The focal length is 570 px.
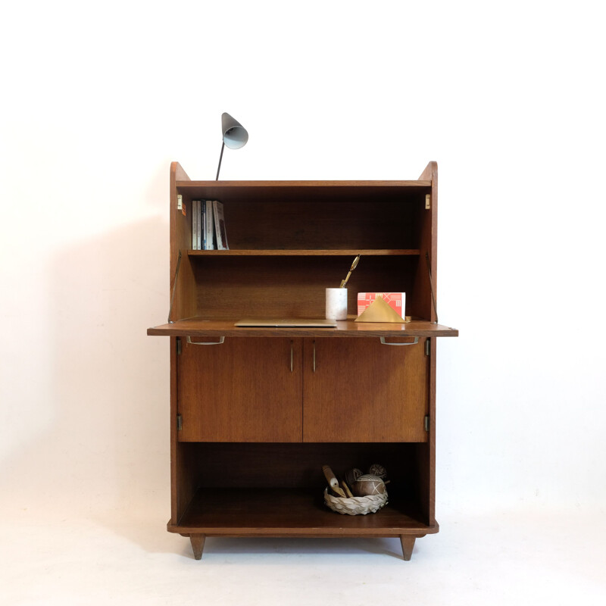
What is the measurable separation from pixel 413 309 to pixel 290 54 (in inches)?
54.5

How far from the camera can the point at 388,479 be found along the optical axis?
262 centimetres

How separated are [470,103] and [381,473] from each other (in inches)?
72.3

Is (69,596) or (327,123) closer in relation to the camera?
(69,596)

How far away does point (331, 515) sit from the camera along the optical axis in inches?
93.5

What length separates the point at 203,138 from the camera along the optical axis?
2822mm

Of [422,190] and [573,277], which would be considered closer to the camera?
[422,190]

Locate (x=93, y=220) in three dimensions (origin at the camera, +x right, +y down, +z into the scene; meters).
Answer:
(-1.05, -0.41, 2.85)

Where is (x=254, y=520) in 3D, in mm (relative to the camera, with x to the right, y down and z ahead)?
(-199, 885, 2324)

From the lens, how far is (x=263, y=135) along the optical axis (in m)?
2.81

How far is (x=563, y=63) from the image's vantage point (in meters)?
2.80

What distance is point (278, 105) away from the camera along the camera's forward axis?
281 cm

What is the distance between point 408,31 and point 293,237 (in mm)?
1176

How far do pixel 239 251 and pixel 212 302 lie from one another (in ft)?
1.26

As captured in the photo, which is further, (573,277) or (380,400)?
(573,277)

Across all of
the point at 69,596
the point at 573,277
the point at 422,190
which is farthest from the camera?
the point at 573,277

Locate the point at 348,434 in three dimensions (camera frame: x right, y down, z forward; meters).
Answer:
(0.18, 0.53, 2.31)

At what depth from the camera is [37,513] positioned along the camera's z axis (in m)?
2.76

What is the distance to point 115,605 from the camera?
6.43 feet

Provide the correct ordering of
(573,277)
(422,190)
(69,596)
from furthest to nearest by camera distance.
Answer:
(573,277)
(422,190)
(69,596)

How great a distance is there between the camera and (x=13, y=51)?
112 inches

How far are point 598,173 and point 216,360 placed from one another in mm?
2065

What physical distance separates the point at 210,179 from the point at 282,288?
645mm
